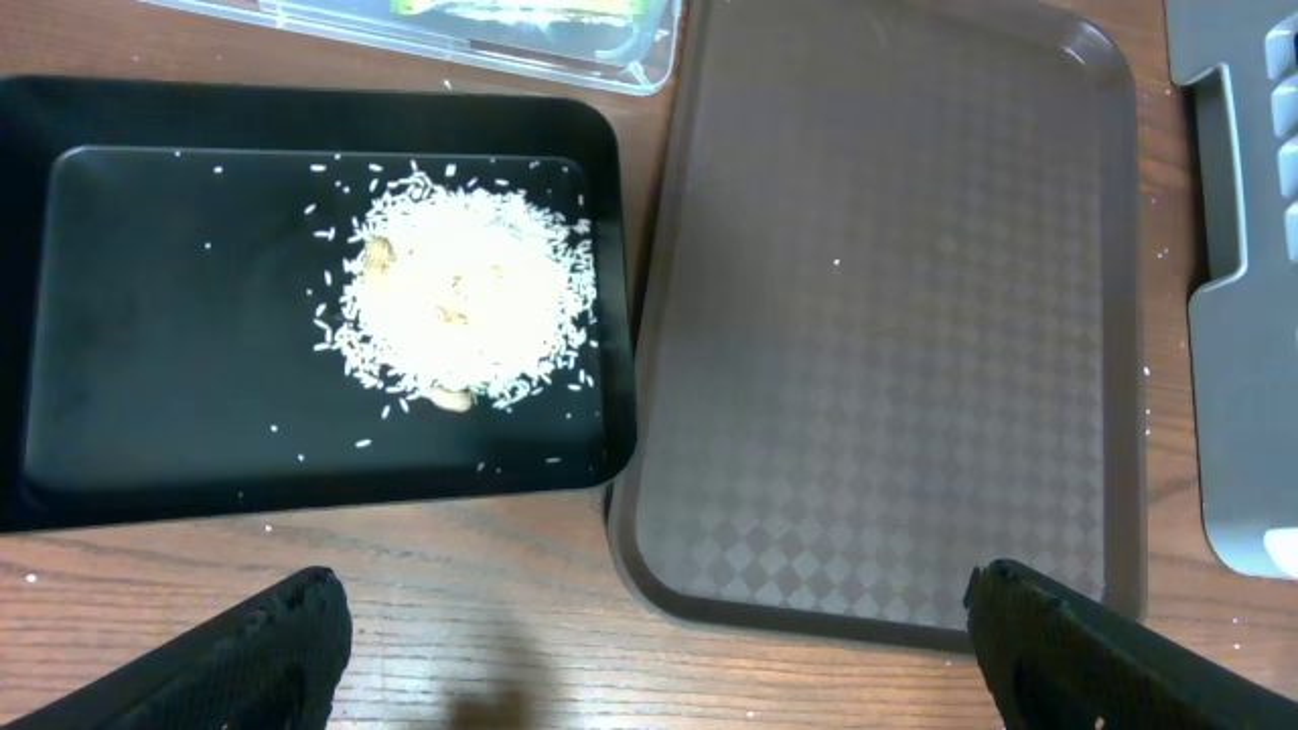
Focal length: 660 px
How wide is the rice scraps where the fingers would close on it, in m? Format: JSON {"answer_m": 0.119}
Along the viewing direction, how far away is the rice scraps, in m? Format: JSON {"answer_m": 0.319}
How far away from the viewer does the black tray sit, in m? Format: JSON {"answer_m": 0.286}
